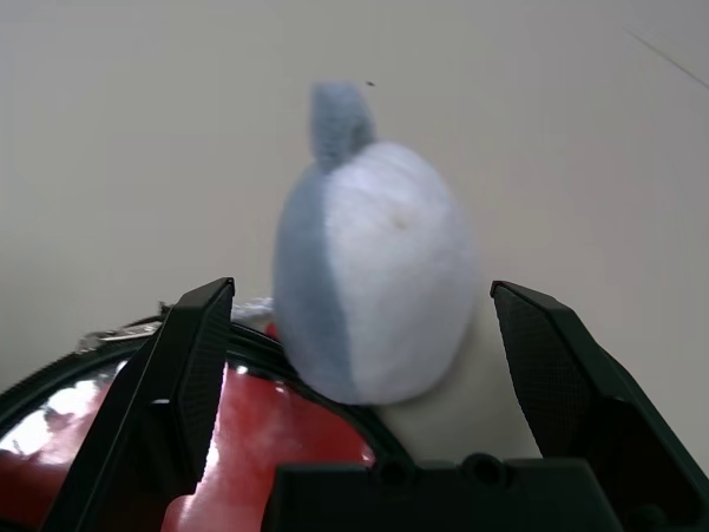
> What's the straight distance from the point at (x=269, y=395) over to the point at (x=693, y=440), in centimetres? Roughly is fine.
approx. 16 cm
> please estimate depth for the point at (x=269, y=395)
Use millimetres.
approx. 183 mm
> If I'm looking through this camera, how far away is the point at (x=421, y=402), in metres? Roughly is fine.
approx. 0.18 m
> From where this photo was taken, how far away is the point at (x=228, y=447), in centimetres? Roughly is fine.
approx. 18 cm
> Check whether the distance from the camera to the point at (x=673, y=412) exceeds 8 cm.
yes
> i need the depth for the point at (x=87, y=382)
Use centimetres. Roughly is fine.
approx. 17 cm
